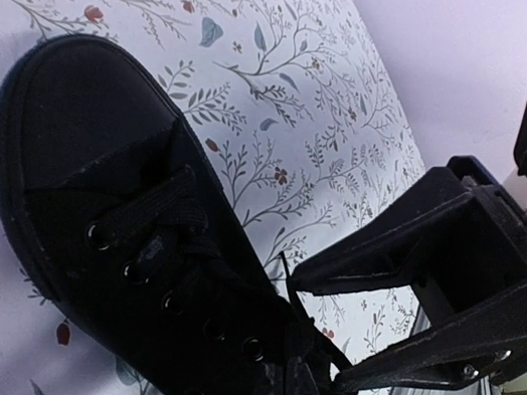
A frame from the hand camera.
If we cropped this photo down to only its left half, would the shoe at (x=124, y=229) still be in it?
yes
Would you disagree or agree that, from the camera's view, the shoe is not on the gripper's right?
agree
